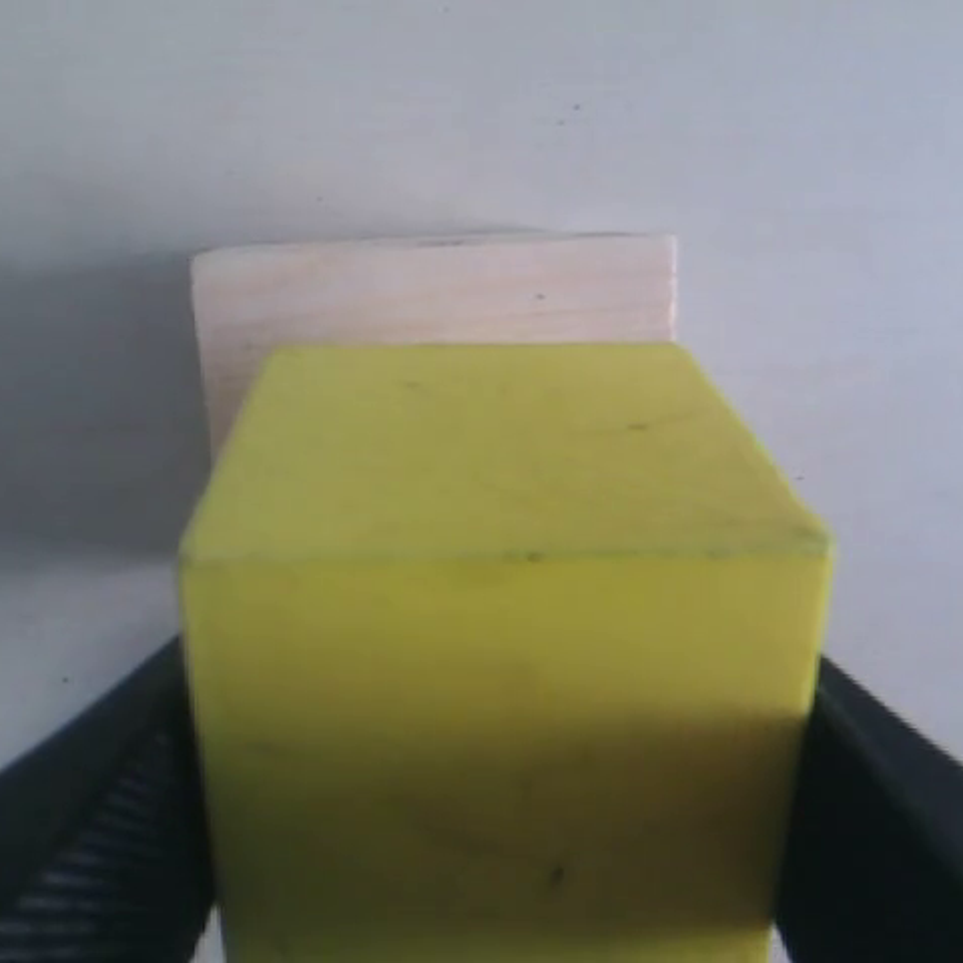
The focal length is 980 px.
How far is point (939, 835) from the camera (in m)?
0.075
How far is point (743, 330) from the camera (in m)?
0.256
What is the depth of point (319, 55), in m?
0.221
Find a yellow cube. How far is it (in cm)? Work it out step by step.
Location: (506, 586)
Opposite edges: (187, 654), (815, 654)
Size in the image = 815 - 187 = 628 px
Physical size ≈ 5.5 cm
Depth = focal length × physical size / size in the image = 980 × 5.5 / 628 = 8.6 cm
